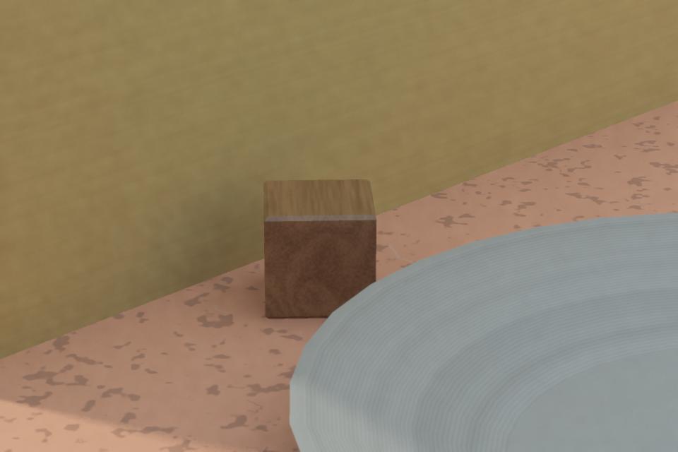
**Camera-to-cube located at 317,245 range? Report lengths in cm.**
50.8

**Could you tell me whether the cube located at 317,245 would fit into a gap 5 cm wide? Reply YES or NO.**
YES

